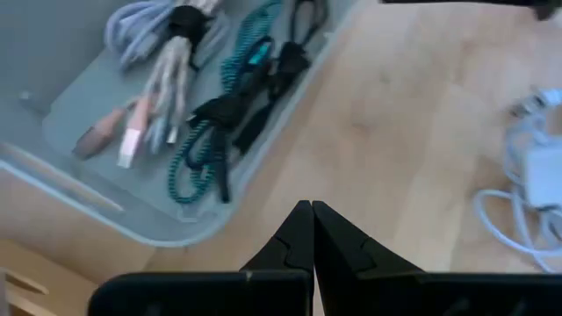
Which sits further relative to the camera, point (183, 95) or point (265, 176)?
point (265, 176)

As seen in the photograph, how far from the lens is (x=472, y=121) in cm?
23.8

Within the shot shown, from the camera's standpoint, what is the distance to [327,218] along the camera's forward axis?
0.290ft

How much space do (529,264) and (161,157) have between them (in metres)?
0.279

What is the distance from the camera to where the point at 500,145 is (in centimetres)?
23.8

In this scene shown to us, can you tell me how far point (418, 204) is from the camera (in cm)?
21.1

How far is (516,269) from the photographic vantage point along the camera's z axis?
0.215 m

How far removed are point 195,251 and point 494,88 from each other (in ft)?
0.926

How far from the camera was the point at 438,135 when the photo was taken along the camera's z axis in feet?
0.749

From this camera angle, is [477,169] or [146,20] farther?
[477,169]

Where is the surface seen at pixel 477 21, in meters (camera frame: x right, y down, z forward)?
(0.184, -0.132, 0.266)

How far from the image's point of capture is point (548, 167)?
18.4 cm

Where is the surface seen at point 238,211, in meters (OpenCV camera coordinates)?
(-0.029, 0.033, 0.185)

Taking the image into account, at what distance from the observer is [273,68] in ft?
0.586

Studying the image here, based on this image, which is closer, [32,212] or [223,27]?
[32,212]

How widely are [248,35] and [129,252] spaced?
0.507ft

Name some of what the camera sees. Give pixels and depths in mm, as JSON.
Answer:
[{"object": "block", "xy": [536, 171], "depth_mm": 188}]
